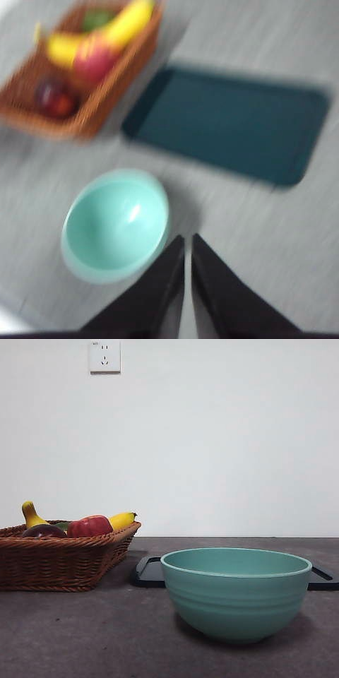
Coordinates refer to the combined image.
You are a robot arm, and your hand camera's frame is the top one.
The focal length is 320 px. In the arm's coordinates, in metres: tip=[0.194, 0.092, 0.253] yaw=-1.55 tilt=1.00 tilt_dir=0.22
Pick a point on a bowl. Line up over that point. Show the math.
Bowl: at (115, 224)
Going straight down, the gripper lands at: (256, 331)
Offset right in the picture ≈ -0.157 m
Offset up in the picture ≈ 0.119 m
Picture right, in the arm's axes = (cos(yaw), sin(yaw)) = (cos(-1.55), sin(-1.55)) = (0.021, -1.000)
Picture up, in the arm's axes = (-sin(yaw), cos(yaw)) = (1.000, 0.021)
Move = offset right * picture right + offset up * picture up = -0.157 * (0.021, -1.000) + 0.119 * (1.000, 0.021) = (0.116, 0.159) m
New position = tip + move = (0.194, 0.092) + (0.116, 0.159) = (0.310, 0.251) m
Length of the move = sqrt(0.116^2 + 0.159^2) = 0.197 m
Lined up before moving (within 0.02 m)? 0.197 >= 0.02, so no
